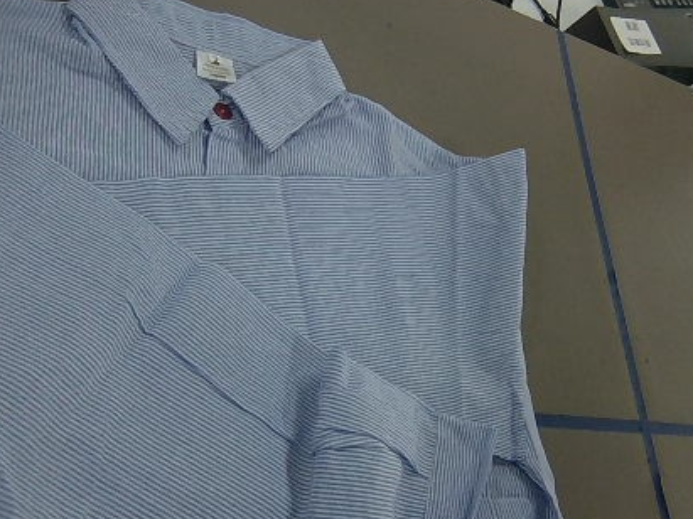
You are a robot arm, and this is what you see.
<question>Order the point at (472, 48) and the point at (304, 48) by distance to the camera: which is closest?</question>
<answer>point at (304, 48)</answer>
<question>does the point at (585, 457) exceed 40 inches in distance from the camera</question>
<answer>no</answer>
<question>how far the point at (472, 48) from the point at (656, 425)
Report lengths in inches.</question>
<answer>14.1</answer>
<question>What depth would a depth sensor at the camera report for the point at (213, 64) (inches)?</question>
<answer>20.6</answer>
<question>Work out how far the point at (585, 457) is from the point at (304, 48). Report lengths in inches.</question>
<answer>14.3</answer>
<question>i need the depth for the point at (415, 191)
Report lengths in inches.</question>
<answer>22.7</answer>
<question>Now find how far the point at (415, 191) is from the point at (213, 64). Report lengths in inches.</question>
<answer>6.6</answer>
